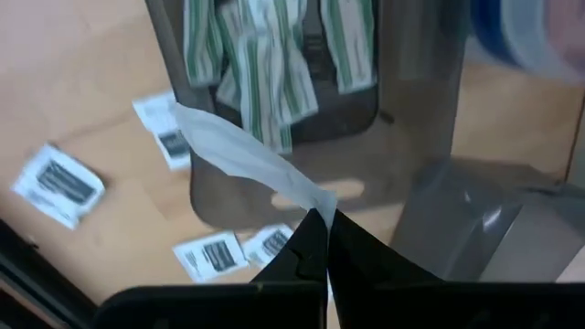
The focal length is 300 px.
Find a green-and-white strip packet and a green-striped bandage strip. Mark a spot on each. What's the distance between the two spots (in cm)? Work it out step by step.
Green-and-white strip packet: at (345, 14), depth ≈ 18.9 cm
Green-striped bandage strip: at (202, 37), depth ≈ 17.8 cm
Offset across the image ≈ 9.1 cm
Depth offset = 18.9 - 17.8 = 1.1 cm
Straight-line distance = √(offset across the image² + depth offset²) = √(9.1² + 1.1²) = 9.2 cm
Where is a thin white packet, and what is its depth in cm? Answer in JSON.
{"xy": [58, 185], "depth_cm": 22.1}
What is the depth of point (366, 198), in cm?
26.3
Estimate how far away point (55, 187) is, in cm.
22.2
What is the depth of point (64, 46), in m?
0.182
